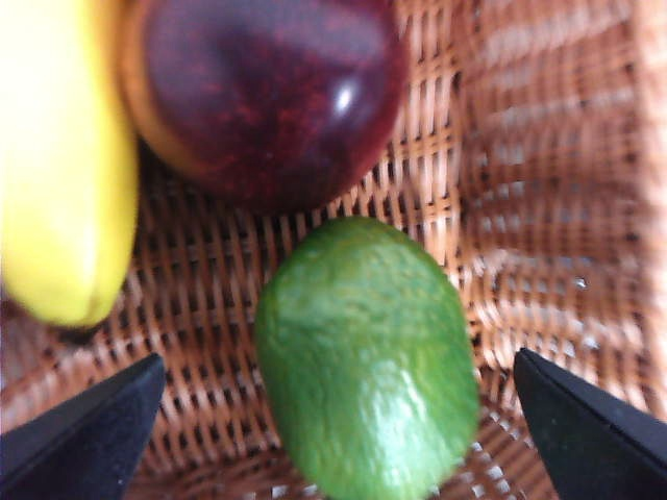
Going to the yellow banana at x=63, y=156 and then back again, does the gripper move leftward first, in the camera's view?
yes
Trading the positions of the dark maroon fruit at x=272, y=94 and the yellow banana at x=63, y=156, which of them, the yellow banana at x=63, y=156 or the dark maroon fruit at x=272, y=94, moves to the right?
the yellow banana
